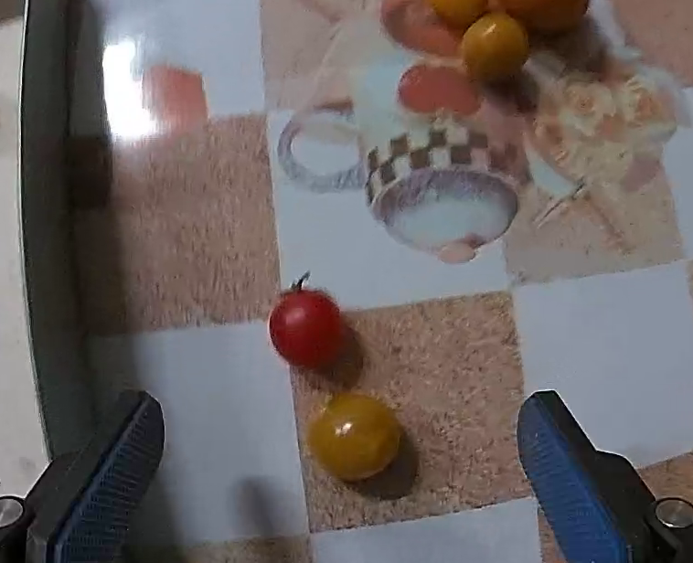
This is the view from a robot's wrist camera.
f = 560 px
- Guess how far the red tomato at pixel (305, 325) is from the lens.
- 14.1cm.
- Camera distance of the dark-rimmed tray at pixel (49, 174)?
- 14.5cm.
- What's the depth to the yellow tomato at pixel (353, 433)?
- 13.6cm.
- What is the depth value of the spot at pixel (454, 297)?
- 16.0cm.
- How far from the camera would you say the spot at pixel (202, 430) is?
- 15.2cm.
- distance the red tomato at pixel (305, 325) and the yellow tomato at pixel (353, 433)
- 3.0cm.
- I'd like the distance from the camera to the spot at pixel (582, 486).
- 8.2cm.
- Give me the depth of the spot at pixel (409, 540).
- 14.8cm.
